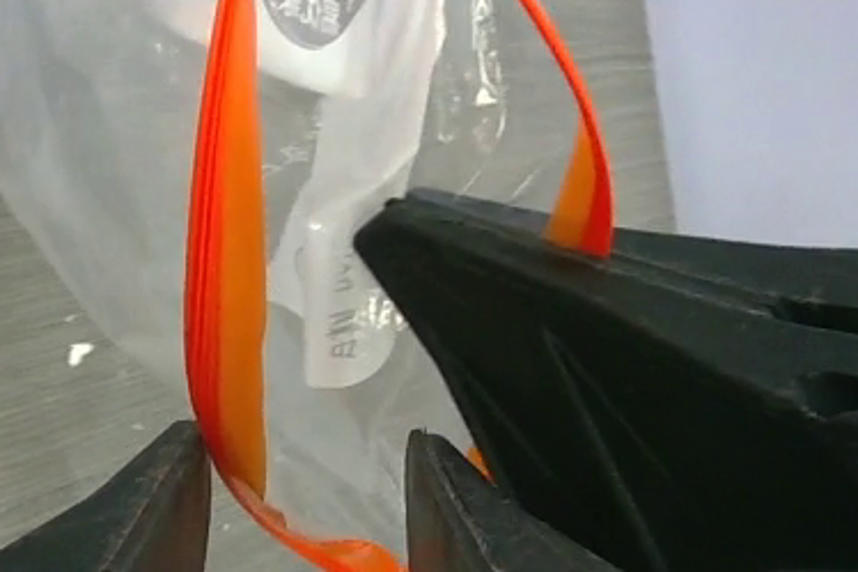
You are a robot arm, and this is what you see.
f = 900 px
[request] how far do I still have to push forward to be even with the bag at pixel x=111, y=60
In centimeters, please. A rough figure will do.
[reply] ~21 cm
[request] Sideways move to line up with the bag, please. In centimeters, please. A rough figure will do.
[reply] 8 cm left
